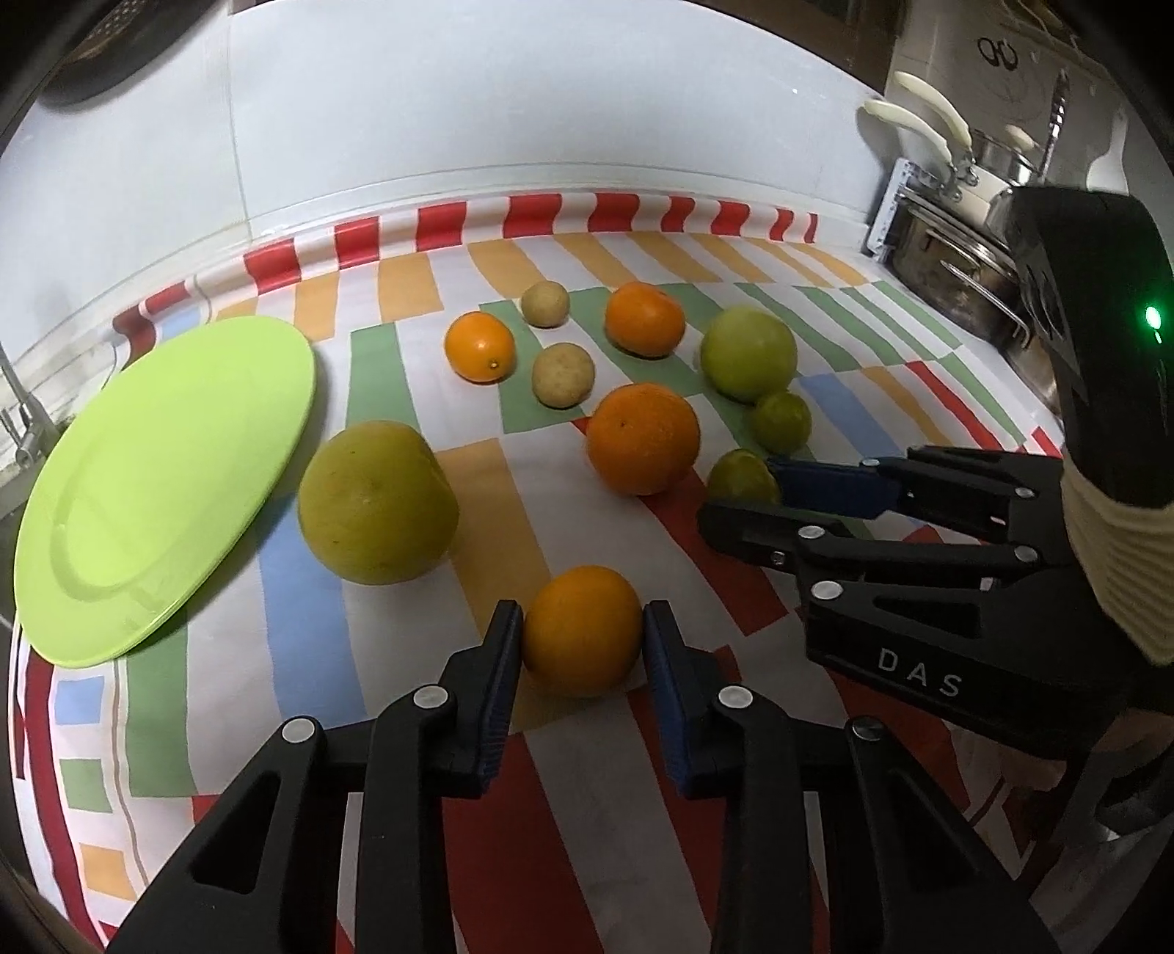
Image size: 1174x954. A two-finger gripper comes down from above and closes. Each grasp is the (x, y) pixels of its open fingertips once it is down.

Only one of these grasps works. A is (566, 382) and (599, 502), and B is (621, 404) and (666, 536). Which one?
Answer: B

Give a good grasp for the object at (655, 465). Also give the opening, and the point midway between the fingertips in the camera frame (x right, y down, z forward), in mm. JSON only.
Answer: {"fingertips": [[530, 481], [734, 455]], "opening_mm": 84, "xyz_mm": [22, -12, 167]}

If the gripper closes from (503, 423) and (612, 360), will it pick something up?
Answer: Yes

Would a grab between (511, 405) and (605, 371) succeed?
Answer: Yes

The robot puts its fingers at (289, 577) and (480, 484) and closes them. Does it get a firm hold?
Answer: Yes

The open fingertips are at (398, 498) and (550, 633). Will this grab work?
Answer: No

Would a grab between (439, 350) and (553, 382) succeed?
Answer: No

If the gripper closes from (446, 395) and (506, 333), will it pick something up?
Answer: Yes

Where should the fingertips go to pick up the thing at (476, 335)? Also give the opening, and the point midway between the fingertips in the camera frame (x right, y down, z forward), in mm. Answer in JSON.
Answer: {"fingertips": [[456, 402], [515, 332]], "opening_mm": 60, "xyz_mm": [-44, -63, 201]}

